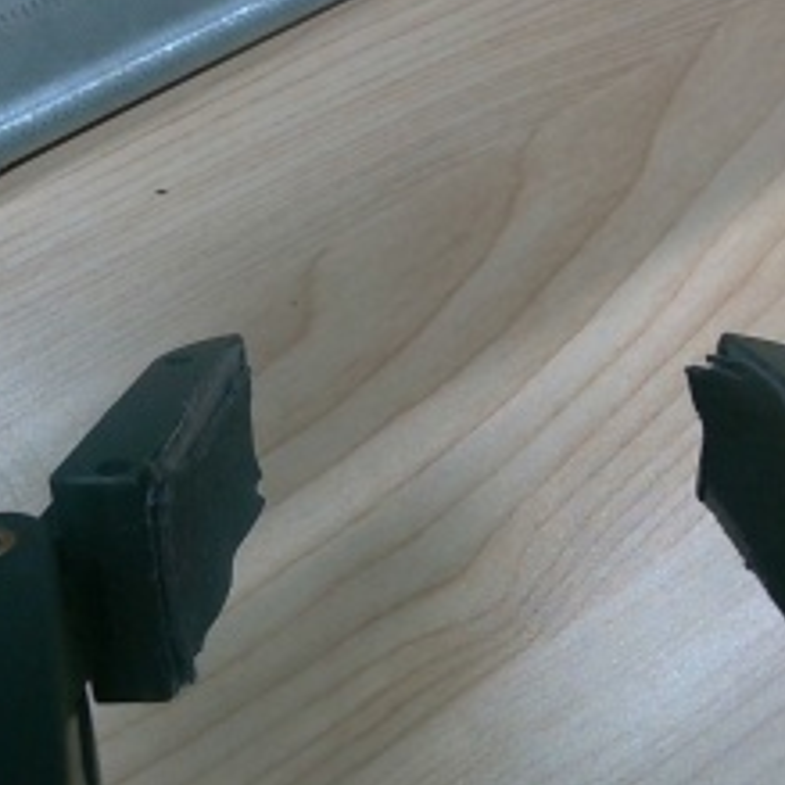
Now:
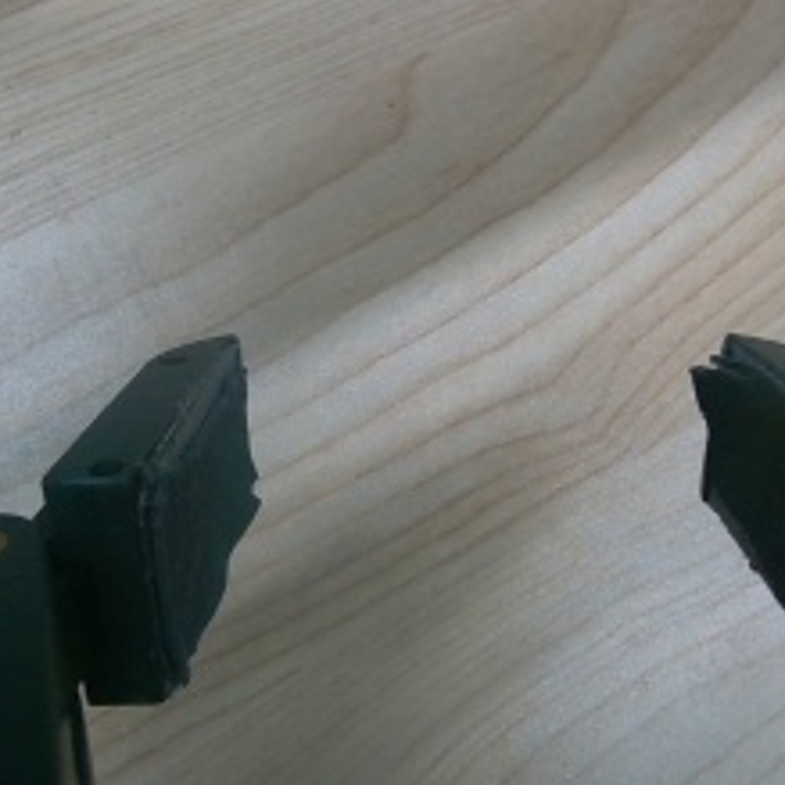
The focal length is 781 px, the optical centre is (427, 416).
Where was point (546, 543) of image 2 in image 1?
[460, 734]
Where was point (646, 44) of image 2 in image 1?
[543, 218]
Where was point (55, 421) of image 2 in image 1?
out of view
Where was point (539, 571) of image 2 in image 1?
[455, 764]
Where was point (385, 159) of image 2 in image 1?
[291, 360]
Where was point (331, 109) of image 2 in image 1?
[237, 313]
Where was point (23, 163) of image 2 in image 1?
out of view
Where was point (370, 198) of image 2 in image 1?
[278, 401]
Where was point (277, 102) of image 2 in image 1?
[184, 311]
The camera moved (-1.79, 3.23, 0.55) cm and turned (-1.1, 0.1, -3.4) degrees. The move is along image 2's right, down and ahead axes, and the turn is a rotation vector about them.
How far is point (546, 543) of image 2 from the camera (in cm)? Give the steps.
Match in image 1: (460, 734)
Lens distortion: small
Corrected for the turn = (460, 734) rotated by (1.1, -0.1, 3.4) degrees = (440, 718)
Parallax in y = 718 − 543 = 175 px
Pixels from centre = 718 − 416 = 302 px
Depth = (focal length × move down − pixels from centre × move ahead) / parallax = (781 × 3.23 − 302 × 0.55) / 175 = (2522.63 − 166.1) / 175 = 2356.53 / 175 = 13.5 cm
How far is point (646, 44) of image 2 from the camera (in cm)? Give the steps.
Match in image 1: (543, 218)
Lens distortion: small
Corrected for the turn = (543, 218) rotated by (1.1, -0.1, 3.4) degrees = (554, 209)
Parallax in y = 209 − 44 = 165 px
Pixels from centre = 209 − 416 = -207 px
Depth = (focal length × move down − pixels from centre × move ahead) / parallax = (781 × 3.23 − (-207) × 0.55) / 165 = (2522.63 − (-113.85)) / 165 = 2636.48 / 165 = 16.0 cm
